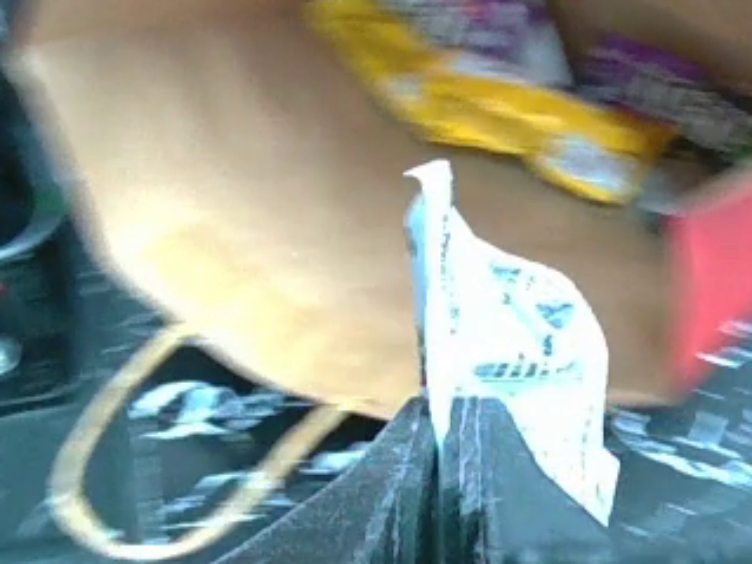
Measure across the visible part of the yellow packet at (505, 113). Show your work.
Real size ≈ 19.5 cm
Opposite edges: (316, 32), (648, 175)
Apparent size = √((648 − 316)² + (175 − 32)²) = 361 px
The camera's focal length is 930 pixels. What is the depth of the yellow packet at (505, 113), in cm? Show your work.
Depth = focal length × real size ÷ apparent size = 930 × 19.5 ÷ 361 = 50.2 cm
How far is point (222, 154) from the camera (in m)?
0.403
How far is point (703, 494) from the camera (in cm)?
39.4
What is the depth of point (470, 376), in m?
0.146
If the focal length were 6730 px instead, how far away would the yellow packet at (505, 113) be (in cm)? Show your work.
Depth = focal length × real size ÷ apparent size = 6730 × 19.5 ÷ 361 = 363.5 cm
